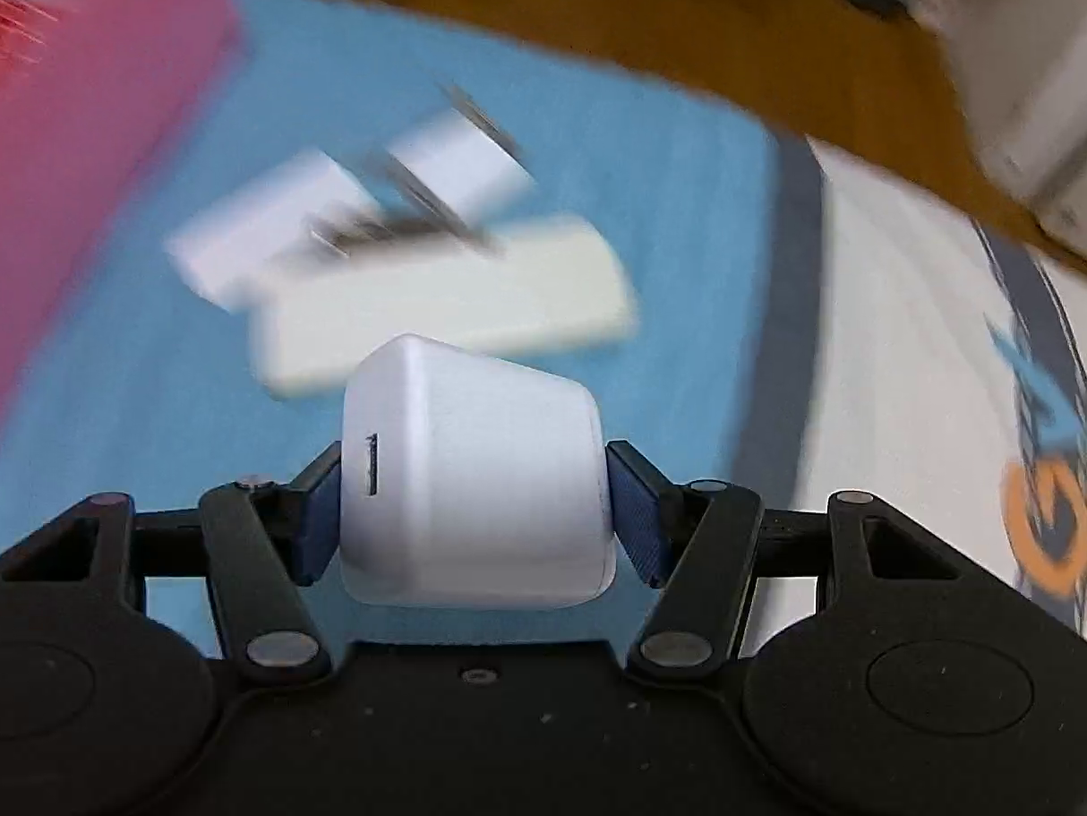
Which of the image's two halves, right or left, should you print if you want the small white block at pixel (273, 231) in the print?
left
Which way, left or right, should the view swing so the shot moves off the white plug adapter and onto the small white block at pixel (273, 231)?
left
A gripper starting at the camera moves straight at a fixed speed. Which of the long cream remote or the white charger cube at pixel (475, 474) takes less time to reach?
the white charger cube
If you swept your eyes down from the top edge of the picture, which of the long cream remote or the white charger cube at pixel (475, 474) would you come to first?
the long cream remote
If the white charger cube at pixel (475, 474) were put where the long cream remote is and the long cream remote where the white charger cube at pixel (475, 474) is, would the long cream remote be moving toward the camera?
yes
